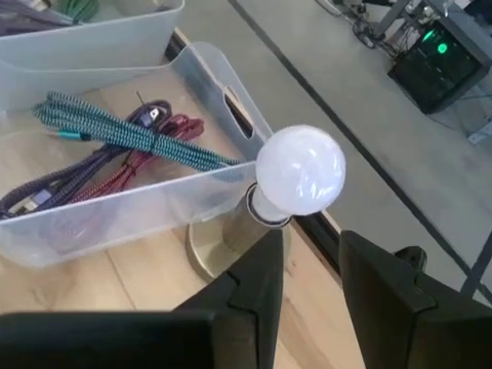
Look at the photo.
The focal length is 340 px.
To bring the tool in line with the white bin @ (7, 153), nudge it left.
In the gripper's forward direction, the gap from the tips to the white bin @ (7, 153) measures 16 centimetres.
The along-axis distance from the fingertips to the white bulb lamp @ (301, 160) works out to 10 centimetres.
